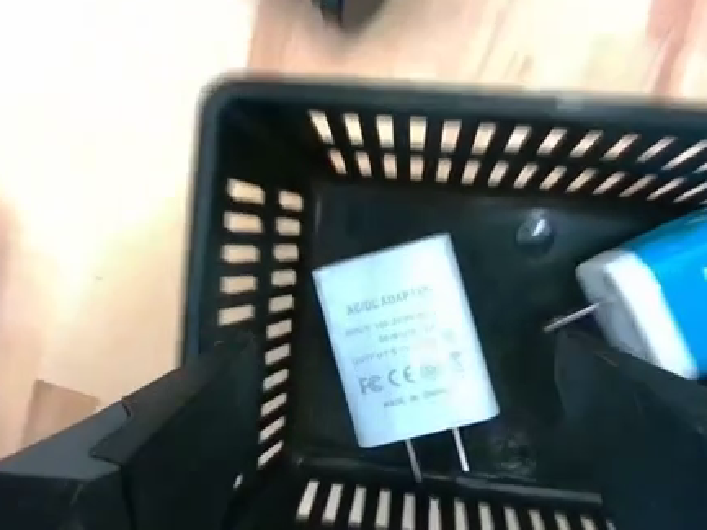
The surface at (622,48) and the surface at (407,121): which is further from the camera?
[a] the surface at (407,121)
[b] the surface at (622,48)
b
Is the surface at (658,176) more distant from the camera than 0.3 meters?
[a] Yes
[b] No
b
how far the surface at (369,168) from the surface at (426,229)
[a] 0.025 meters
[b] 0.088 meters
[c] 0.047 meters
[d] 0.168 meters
a
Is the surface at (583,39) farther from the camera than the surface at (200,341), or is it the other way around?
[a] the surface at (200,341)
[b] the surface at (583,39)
b
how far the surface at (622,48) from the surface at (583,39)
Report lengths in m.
0.011 meters
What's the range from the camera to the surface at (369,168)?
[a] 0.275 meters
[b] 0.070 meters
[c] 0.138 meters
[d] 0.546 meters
c
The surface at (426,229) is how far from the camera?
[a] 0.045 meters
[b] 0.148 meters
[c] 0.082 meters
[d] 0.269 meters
b
